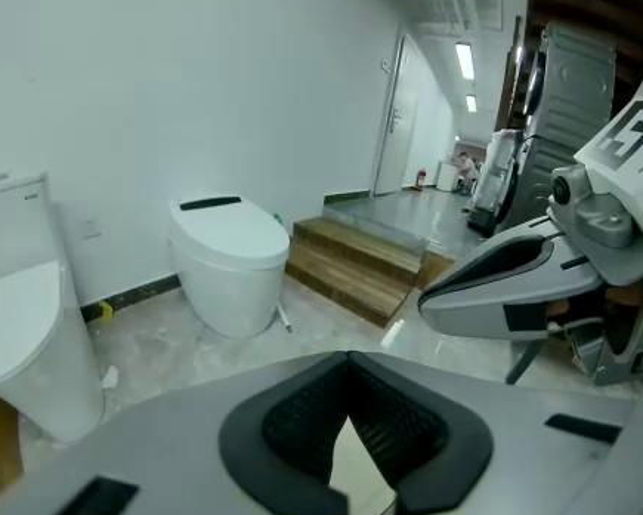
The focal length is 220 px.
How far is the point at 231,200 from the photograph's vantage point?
106.6cm

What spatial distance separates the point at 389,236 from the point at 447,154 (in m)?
5.456

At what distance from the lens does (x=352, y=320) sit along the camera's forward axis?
46.97 inches

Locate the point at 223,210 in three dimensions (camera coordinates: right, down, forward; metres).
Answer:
(-0.444, -0.206, 0.972)

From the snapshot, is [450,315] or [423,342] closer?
[450,315]

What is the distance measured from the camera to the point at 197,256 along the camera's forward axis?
772 mm

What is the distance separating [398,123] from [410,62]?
84.9 cm

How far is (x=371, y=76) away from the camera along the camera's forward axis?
1.787 m

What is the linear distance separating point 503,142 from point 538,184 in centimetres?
104.4

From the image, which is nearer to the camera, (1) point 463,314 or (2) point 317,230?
(1) point 463,314

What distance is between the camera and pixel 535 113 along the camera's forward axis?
91.5 cm

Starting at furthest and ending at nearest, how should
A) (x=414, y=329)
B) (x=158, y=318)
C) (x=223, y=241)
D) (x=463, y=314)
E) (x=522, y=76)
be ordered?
1. (x=522, y=76)
2. (x=414, y=329)
3. (x=158, y=318)
4. (x=223, y=241)
5. (x=463, y=314)

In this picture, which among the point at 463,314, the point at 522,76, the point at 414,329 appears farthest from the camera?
the point at 522,76

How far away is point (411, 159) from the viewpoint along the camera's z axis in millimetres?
3368

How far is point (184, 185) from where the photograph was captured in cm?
104.9

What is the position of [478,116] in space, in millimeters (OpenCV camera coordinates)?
(4127, -3776, 4467)

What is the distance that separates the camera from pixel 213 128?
3.368 feet

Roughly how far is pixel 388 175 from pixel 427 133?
1.731m

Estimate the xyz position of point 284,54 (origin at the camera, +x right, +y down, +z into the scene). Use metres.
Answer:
(-0.262, -1.255, 1.086)

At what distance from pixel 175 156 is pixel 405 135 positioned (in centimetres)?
299.7

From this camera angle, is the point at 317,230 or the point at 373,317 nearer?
the point at 373,317

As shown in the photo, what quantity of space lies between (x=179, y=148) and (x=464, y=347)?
179.5cm

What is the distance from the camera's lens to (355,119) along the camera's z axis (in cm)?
189.7
